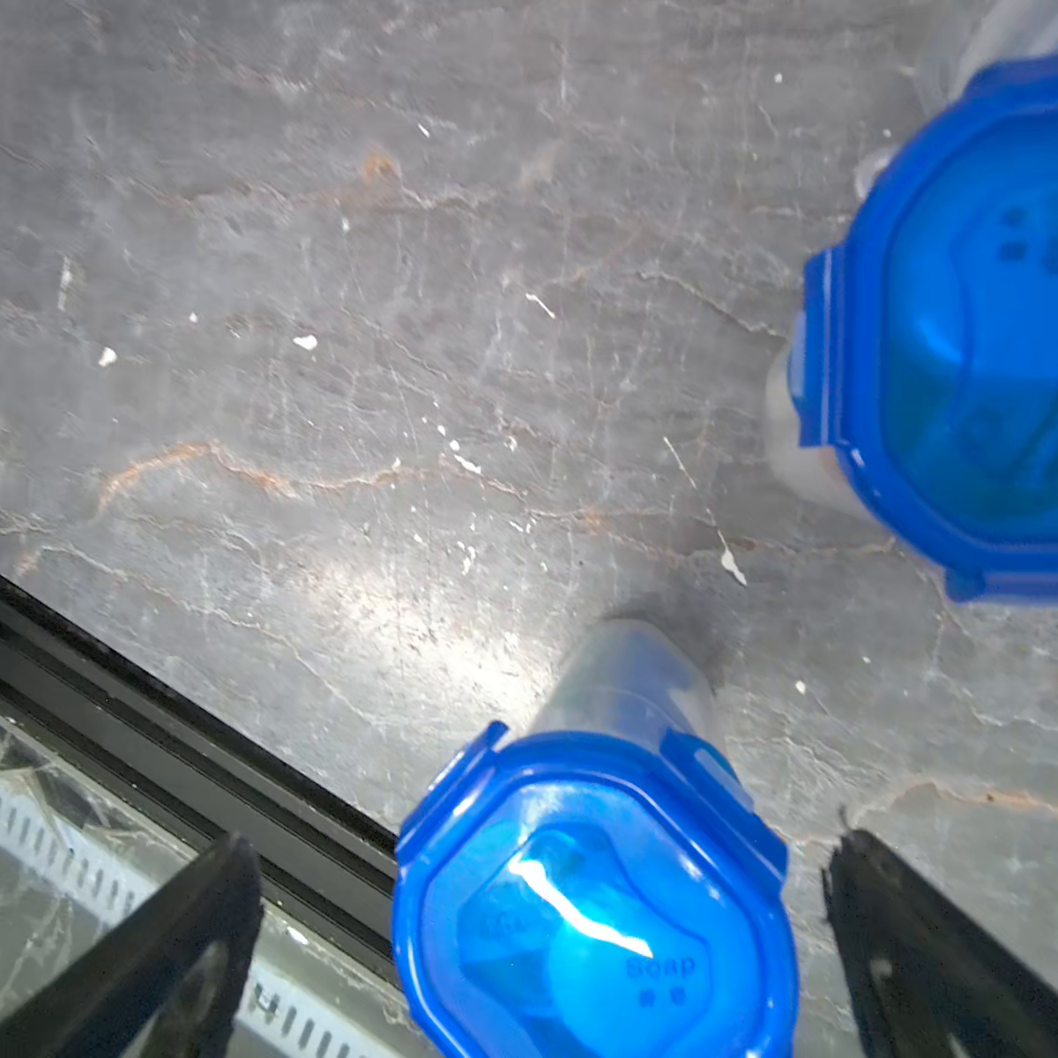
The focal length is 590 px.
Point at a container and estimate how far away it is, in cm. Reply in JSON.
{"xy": [590, 916], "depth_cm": 11.9}
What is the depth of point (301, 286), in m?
0.284
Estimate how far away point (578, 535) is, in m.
0.265
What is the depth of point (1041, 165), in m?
0.097
